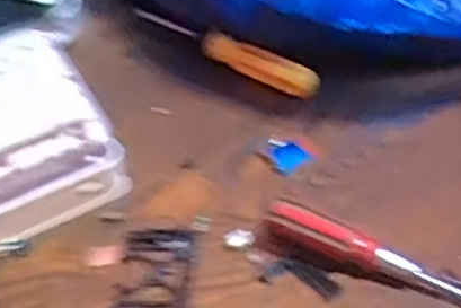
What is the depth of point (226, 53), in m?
0.53
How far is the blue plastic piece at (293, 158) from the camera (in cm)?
46.6
